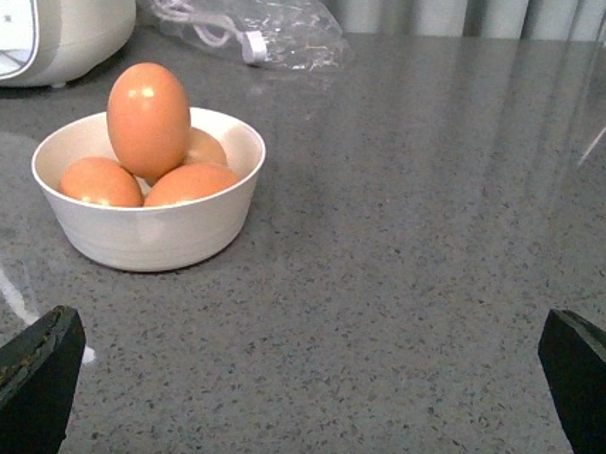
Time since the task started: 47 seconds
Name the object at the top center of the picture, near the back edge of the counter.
A crumpled clear plastic bag
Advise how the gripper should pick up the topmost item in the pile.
Gently, with a light grip
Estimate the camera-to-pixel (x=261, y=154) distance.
29.3cm
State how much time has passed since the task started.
47 seconds have passed since the task started.
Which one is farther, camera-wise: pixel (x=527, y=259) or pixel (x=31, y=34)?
Pixel (x=31, y=34)
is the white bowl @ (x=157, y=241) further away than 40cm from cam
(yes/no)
No
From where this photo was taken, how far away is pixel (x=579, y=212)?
35.5cm
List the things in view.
A white bowl of brown eggs, a clear plastic bag and part of a white appliance are on a dark speckled counter, with gripper fingers at the edges.
